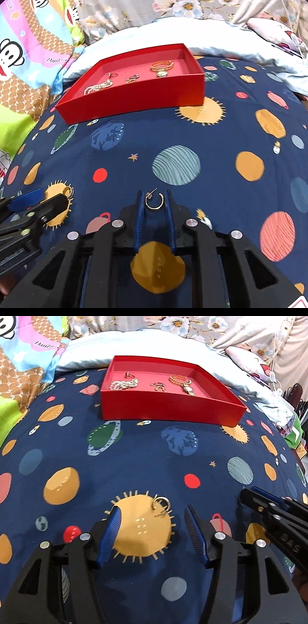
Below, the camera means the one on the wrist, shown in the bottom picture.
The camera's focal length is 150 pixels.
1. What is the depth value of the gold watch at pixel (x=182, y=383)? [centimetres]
31 cm.
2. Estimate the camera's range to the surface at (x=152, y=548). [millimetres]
118 mm.
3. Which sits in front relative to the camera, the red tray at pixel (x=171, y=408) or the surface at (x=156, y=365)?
The red tray at pixel (x=171, y=408).
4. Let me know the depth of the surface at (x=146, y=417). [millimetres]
205 mm.
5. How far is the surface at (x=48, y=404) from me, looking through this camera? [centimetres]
21 cm.
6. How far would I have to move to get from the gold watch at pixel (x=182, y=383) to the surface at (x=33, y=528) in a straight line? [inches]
15 in.
